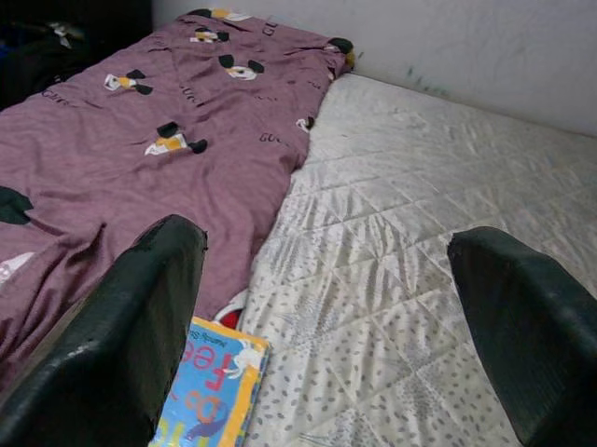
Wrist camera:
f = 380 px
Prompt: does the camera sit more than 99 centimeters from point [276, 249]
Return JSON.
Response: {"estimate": false}

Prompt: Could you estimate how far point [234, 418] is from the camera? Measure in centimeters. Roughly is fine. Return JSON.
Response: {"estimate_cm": 41}

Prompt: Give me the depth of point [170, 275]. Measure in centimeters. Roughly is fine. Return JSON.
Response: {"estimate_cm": 7}

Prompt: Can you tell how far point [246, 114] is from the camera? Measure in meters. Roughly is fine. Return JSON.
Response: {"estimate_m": 0.93}

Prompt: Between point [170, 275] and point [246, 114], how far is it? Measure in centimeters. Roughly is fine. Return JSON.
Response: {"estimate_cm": 90}

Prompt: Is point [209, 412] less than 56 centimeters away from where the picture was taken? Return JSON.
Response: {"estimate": true}

